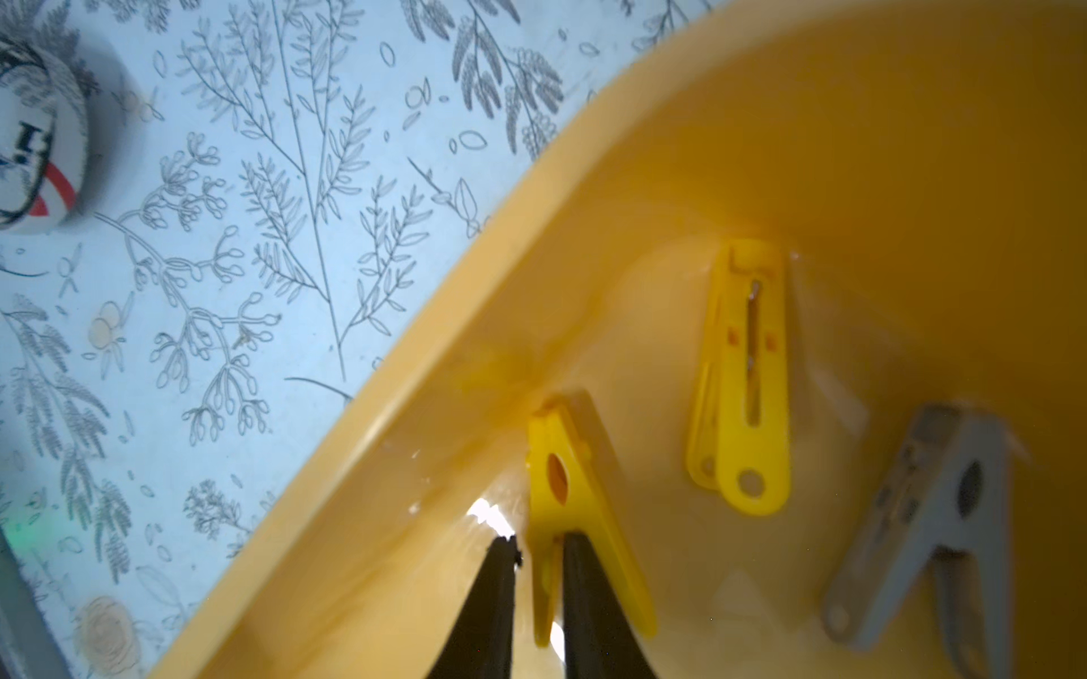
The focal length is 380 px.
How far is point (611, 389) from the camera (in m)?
0.102
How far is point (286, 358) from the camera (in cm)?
12.8
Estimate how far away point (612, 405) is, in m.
0.102
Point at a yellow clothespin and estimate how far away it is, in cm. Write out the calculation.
Location: (737, 434)
Opposite edges: (737, 239), (737, 508)
Apparent size = 508 - 239 = 269 px
True size: about 5.5 cm
Distance from the camera = focal length * true size / apparent size = 380 * 5.5 / 269 = 7.8 cm
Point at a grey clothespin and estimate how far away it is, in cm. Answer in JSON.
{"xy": [937, 517], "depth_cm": 8.0}
